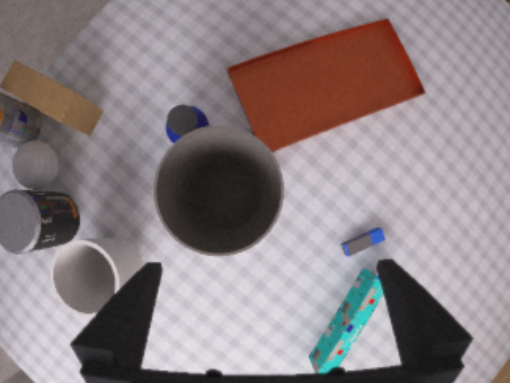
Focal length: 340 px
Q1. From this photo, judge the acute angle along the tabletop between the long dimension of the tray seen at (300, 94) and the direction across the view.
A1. 22 deg

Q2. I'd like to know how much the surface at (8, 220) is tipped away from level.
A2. 0 deg

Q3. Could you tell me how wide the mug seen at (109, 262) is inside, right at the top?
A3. 7.5 centimeters

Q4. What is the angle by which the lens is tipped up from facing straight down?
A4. 3 deg

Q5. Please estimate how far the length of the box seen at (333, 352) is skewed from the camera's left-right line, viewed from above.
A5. 61 deg

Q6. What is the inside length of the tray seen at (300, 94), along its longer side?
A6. 25.2 centimeters

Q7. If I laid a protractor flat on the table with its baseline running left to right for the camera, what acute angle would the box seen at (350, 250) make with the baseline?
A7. 21 deg

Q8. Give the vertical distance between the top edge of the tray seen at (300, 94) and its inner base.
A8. 1.3 centimeters

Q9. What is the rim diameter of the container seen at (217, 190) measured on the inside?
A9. 9.7 centimeters

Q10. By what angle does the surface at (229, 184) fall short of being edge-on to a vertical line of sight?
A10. 90 deg

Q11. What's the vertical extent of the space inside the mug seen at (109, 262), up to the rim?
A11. 10.5 centimeters

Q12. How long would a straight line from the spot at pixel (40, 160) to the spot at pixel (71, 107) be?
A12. 8.5 centimeters

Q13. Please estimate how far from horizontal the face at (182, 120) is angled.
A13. 0 deg

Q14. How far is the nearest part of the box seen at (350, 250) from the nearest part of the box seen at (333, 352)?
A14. 2.6 centimeters

